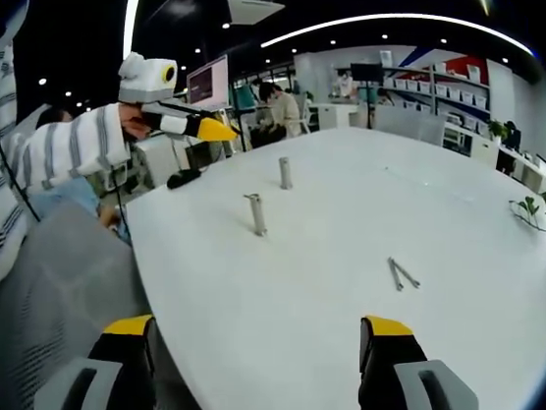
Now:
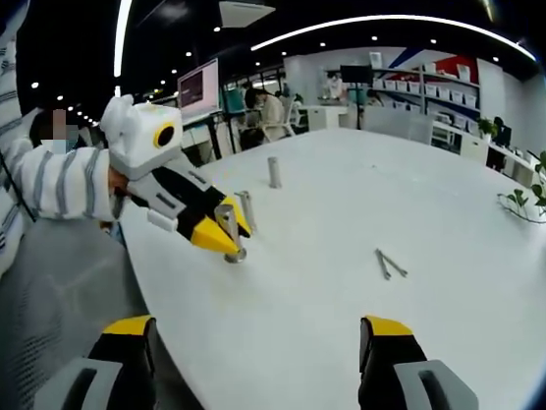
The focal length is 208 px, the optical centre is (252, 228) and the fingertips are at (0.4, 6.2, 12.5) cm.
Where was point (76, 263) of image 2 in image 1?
[80, 264]
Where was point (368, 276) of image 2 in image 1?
[380, 285]
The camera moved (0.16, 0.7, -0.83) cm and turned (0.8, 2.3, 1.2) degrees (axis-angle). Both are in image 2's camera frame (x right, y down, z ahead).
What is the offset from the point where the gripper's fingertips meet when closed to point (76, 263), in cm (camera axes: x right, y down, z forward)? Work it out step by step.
Same point in image 1: (80, 264)
Lens distortion: too large to triangulate
Depth: about 20.2 cm
Right of the camera: about -23.7 cm
Down from the camera: about 4.8 cm
From the fingertips = (right, down, depth) - fingertips = (-23.7, 4.8, 20.2) - (0.4, 6.2, 12.5) = (-24.1, -1.4, 7.7) cm
If I closed now, would that point be between the fingertips? no
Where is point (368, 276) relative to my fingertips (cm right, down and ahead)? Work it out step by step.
Same point in image 1: (380, 285)
Lens distortion: too large to triangulate
Depth: about 20.9 cm
Right of the camera: about 13.4 cm
Down from the camera: about 5.5 cm
From the fingertips = (right, down, depth) - fingertips = (13.4, 5.5, 20.9) - (0.4, 6.2, 12.5) = (13.0, -0.7, 8.4) cm
If I closed now, would that point be between the fingertips? no
